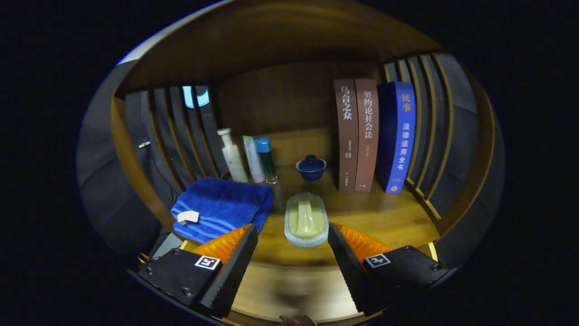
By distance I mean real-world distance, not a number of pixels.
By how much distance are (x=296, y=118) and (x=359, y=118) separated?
21.6 centimetres

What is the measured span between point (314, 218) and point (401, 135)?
0.743 feet

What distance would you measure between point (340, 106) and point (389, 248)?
0.245 metres

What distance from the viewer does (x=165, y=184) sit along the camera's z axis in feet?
3.159

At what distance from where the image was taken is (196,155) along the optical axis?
32.6 cm

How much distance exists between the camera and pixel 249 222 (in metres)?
0.216

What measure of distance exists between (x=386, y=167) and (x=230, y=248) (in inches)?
12.60

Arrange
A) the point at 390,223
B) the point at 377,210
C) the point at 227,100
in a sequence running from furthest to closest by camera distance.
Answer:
the point at 227,100 → the point at 377,210 → the point at 390,223

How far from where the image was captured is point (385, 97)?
21.6cm

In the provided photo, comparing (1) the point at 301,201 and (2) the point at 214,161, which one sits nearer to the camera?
(1) the point at 301,201

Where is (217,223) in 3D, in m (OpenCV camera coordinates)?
(-0.121, 0.102, 0.203)

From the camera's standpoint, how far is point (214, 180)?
298mm

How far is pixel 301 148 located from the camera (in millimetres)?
452

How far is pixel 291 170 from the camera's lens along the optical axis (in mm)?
444

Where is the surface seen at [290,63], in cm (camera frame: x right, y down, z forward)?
(-0.7, -34.3, 31.5)

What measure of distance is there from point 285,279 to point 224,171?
408 millimetres

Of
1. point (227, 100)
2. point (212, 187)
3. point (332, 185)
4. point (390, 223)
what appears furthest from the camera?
point (227, 100)

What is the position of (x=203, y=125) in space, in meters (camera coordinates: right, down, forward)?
(-0.251, -0.140, 0.348)

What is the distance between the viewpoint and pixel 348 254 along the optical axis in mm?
78

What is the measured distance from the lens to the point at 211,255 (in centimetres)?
7.3

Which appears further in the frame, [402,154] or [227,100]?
[227,100]

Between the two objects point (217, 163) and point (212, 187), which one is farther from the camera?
point (217, 163)

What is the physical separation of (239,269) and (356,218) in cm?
22.8
